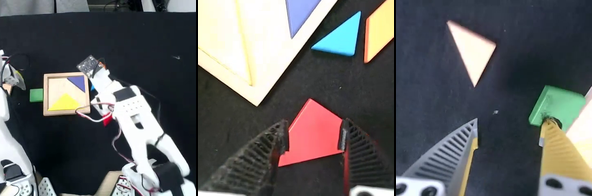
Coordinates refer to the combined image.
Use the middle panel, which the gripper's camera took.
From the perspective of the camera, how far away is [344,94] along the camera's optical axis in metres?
0.179

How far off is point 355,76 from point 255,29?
0.089m

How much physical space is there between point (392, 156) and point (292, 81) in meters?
0.110

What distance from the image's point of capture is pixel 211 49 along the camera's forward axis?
0.168 metres

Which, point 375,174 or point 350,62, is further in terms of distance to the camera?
point 350,62

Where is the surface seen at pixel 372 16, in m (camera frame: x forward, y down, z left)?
(0.167, -0.064, -0.060)

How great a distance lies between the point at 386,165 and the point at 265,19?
0.441 feet

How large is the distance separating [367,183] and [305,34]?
12.2 centimetres

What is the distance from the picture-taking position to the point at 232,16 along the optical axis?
168 millimetres

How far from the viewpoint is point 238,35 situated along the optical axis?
0.169 meters

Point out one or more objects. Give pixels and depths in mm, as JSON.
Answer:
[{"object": "red triangle", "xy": [315, 139], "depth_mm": 175}, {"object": "cyan triangle", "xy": [341, 35], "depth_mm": 167}, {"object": "orange parallelogram", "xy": [388, 23], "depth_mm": 169}]

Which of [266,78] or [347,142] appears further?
[266,78]

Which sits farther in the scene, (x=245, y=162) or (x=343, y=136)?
(x=343, y=136)

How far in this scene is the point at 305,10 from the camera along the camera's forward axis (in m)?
0.168

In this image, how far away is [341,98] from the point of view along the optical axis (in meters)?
0.179

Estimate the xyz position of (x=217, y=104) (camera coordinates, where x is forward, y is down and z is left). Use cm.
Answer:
(17.3, 0.5, 6.2)

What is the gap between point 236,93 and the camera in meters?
0.174

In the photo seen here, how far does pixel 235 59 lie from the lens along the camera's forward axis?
0.170m
